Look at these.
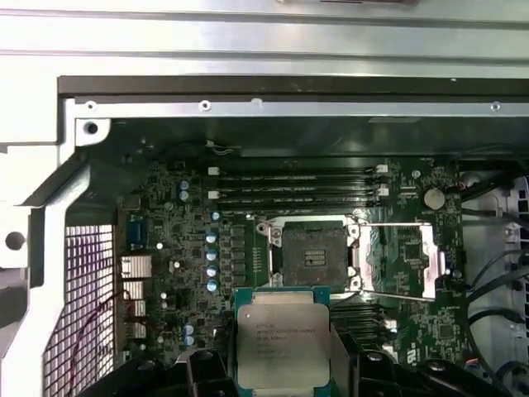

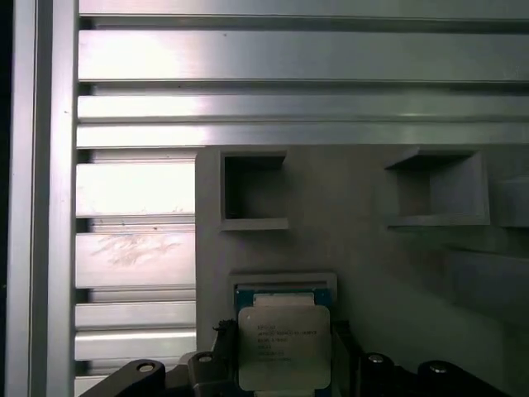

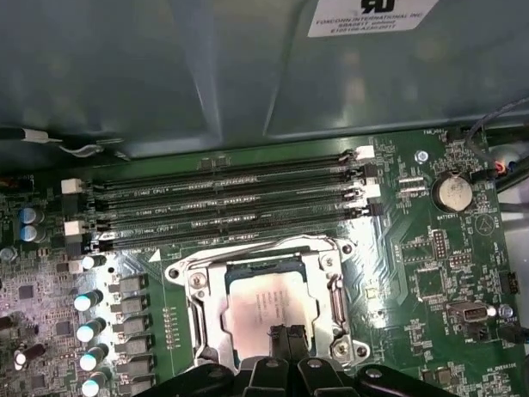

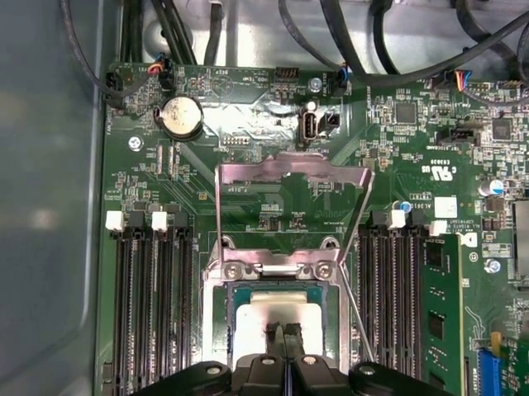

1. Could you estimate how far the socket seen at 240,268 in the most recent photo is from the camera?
16.4 cm
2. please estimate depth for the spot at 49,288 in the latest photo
12.6 cm
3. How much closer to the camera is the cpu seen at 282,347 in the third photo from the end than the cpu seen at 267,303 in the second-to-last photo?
2.6 cm
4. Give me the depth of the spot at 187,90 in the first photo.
14.4 cm
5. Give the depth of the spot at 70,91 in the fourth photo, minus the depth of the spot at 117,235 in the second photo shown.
-4.9 cm
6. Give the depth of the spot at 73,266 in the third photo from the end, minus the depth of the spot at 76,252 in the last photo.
3.9 cm
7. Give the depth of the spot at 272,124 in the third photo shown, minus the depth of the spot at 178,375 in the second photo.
5.8 cm
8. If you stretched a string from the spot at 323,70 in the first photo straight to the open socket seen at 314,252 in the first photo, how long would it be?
18.1 cm
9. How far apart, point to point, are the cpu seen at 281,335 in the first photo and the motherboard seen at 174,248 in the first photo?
16.3 cm
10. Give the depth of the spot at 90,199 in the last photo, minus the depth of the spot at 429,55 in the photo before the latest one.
4.8 cm
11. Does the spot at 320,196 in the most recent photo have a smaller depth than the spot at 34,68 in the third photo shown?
nope
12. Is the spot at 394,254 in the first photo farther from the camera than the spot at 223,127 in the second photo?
yep
